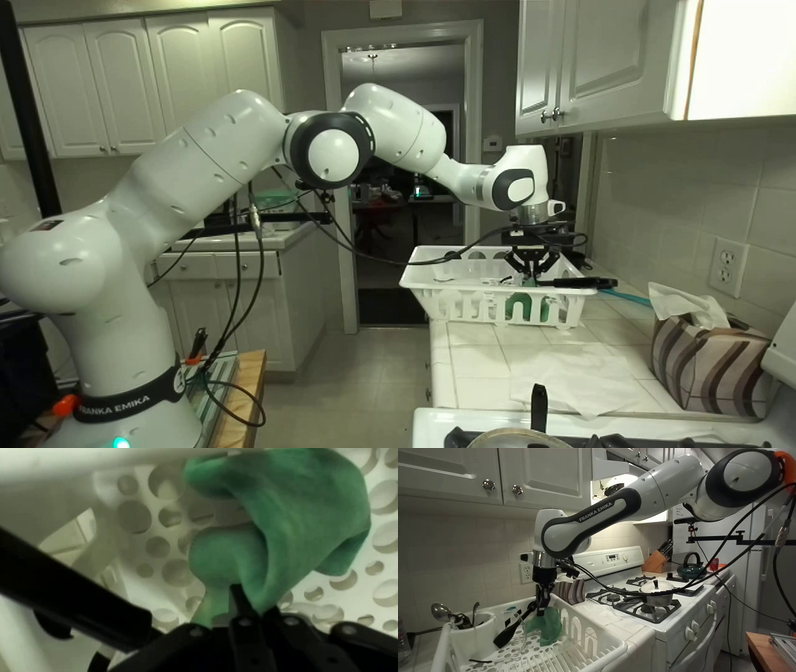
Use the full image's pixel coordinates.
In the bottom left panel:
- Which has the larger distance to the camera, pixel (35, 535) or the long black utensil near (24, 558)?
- pixel (35, 535)
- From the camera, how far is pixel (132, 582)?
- roughly 265 mm
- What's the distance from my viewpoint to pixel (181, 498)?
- roughly 231 mm
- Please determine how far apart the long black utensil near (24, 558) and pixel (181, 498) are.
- roughly 117 mm
